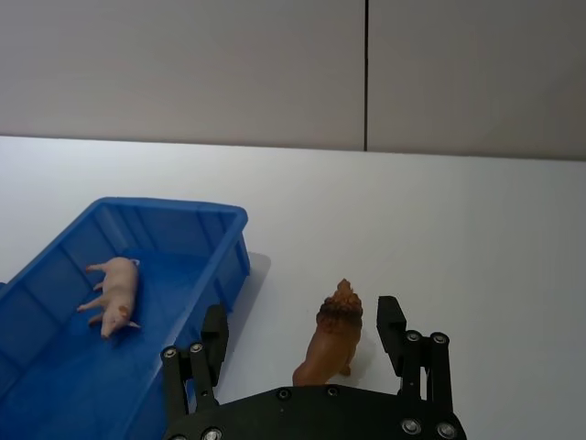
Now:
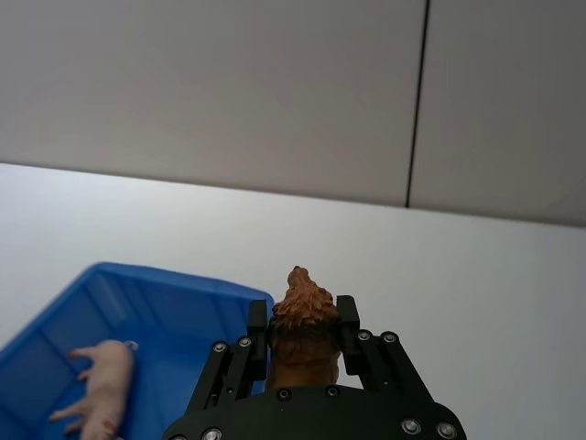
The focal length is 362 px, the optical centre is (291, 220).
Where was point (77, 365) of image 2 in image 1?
[92, 280]
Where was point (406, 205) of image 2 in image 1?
[365, 149]
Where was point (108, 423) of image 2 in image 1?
[123, 307]
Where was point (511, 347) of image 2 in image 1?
[436, 245]
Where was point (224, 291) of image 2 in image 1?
[207, 209]
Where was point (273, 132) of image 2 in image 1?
[245, 90]
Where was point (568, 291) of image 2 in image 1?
[486, 204]
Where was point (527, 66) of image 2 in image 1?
[450, 20]
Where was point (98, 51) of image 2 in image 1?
[83, 22]
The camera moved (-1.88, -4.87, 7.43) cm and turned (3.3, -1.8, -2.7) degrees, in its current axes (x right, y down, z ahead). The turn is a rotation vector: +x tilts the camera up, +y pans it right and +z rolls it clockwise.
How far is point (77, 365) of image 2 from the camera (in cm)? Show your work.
Match in image 1: (92, 280)
Lens distortion: small
With the camera's turn undone = (92, 280) rotated by (-3.3, 1.8, 2.7) degrees = (102, 291)
Shift in y = 291 - 365 = -74 px
Pixels from centre = 291 - 220 = 71 px
Depth = (focal length × move down - pixels from centre × move ahead) / shift = (362 × (-4.87) - 71 × 7.43) / (-74) = (-1762.94 - 527.53) / (-74) = -2290.47 / (-74) = 31.0 cm
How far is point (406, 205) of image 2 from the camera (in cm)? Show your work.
Match in image 1: (365, 149)
Lens distortion: small
With the camera's turn undone = (365, 149) rotated by (-3.3, 1.8, 2.7) degrees = (379, 174)
Shift in y = 174 - 205 = -31 px
Pixels from centre = 174 - 220 = -46 px
Depth = (focal length × move down - pixels from centre × move ahead) / shift = (362 × (-4.87) - (-46) × 7.43) / (-31) = (-1762.94 - (-341.78)) / (-31) = -1421.16 / (-31) = 45.8 cm
